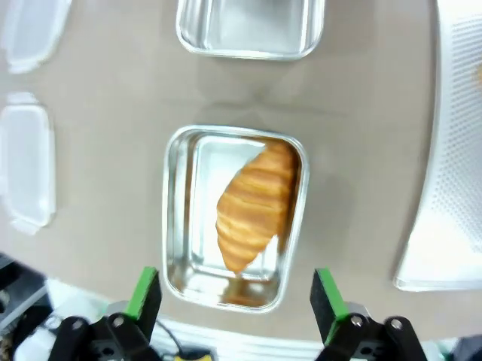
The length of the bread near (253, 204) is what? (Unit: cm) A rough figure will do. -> 13
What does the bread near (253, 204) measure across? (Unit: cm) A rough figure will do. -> 7
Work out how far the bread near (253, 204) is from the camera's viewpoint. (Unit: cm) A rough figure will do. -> 25
